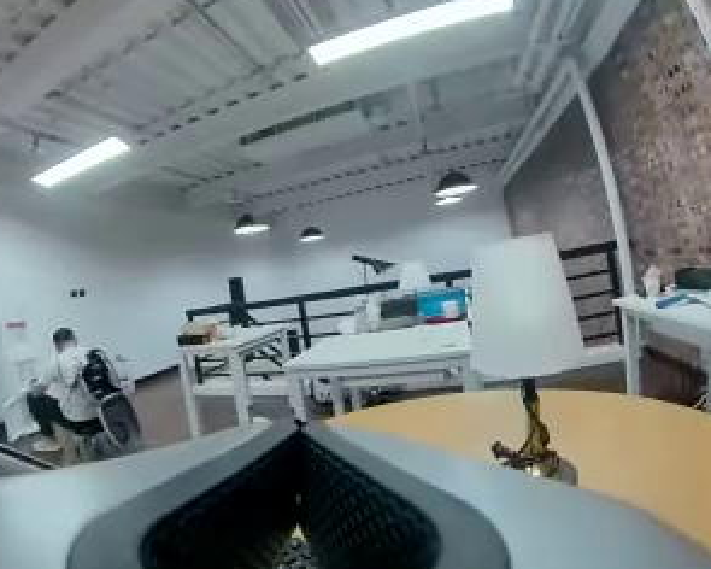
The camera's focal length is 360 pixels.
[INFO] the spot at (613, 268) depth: 2.88 meters
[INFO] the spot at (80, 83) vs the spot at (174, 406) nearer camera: the spot at (80, 83)
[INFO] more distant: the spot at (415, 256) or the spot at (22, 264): the spot at (415, 256)
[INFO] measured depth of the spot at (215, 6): 1.92 meters
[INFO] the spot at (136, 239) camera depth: 4.69 meters
